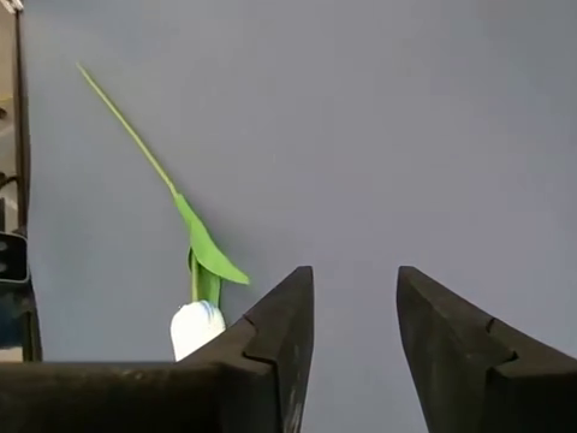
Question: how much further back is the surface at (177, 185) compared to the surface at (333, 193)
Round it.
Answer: Something like 5 cm.

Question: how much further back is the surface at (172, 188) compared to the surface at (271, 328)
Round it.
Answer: Something like 25 cm.

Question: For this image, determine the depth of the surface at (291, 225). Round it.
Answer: It's 27 cm away.

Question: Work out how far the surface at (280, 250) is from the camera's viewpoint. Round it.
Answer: I'd say 27 cm.

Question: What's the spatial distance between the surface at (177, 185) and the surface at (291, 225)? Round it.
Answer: Around 11 cm.

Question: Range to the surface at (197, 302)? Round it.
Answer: Estimated at 24 cm.

